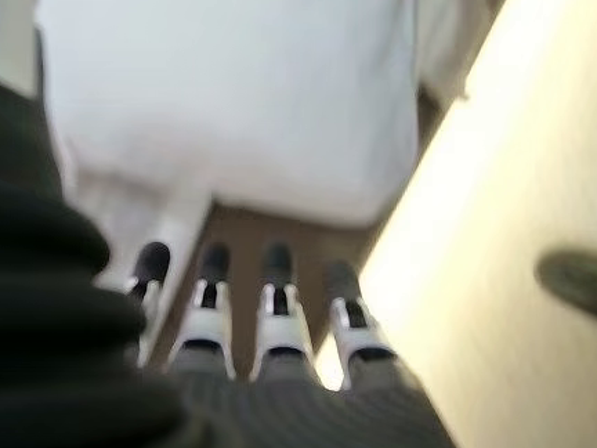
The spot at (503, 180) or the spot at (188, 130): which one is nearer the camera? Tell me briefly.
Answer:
The spot at (188, 130), it seems.
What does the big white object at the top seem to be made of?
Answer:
Soft fabric
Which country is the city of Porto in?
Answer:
Portugal
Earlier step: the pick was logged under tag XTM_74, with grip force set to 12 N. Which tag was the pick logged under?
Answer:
XTM_74
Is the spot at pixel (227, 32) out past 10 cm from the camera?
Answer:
Yep.
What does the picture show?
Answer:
A blurry close-up of a robot hand's black-tipped fingers reaching toward a soft white object, with a bright cream surface on the right.
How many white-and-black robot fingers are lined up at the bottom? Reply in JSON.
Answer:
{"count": 4}
